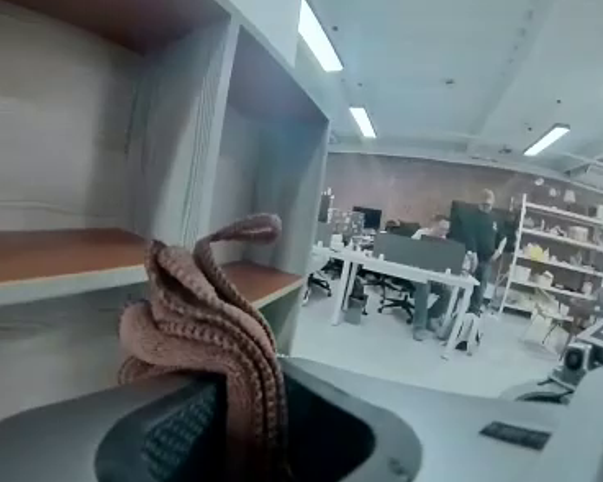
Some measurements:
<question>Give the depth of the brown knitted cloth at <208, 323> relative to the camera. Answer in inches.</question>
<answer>3.4</answer>
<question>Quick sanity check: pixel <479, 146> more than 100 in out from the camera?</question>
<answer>yes</answer>
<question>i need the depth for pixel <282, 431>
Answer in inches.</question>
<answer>3.5</answer>
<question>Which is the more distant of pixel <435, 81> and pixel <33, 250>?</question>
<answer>pixel <435, 81></answer>
